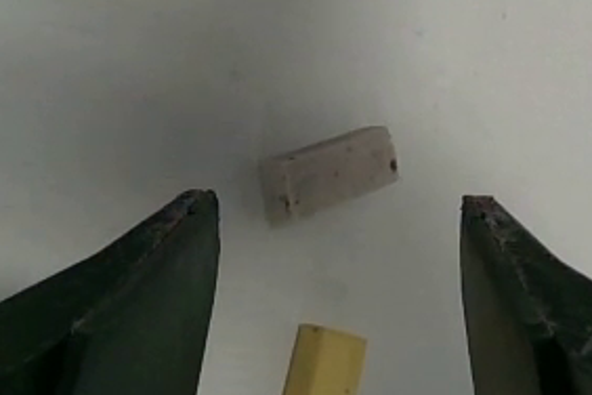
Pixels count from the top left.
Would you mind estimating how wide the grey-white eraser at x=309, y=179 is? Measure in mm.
approx. 20 mm

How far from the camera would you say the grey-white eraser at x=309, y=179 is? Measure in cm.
approx. 26 cm

